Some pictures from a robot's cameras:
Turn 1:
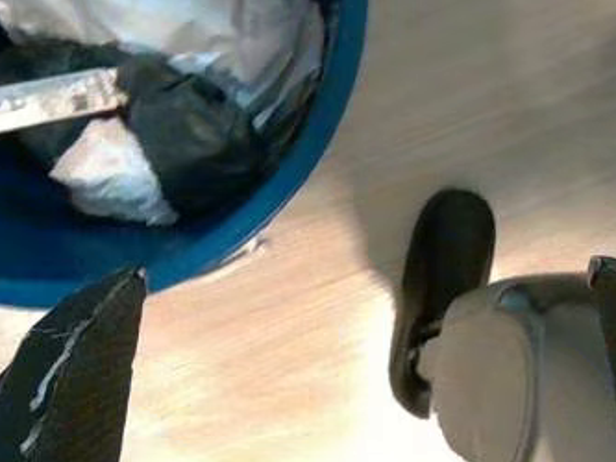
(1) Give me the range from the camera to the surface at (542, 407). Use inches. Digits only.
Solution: 10.4
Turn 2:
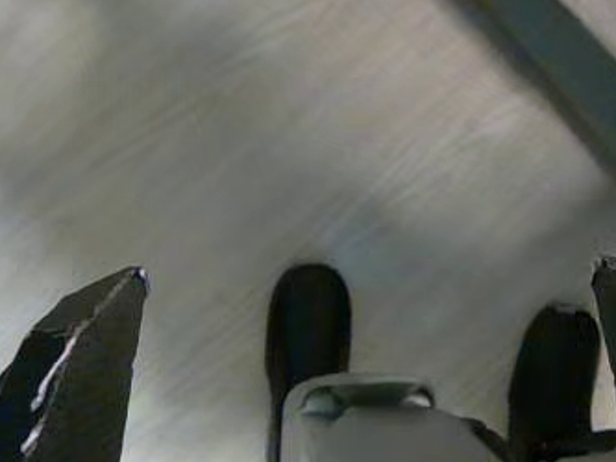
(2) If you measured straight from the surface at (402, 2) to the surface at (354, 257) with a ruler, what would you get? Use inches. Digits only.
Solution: 8.9
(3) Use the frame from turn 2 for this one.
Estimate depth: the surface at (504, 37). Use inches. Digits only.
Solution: 25.6
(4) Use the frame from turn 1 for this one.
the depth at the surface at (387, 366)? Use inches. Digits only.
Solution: 24.8
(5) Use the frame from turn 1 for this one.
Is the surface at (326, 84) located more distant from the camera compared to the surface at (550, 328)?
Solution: Yes.
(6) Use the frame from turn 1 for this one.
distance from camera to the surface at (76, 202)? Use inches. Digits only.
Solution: 18.6
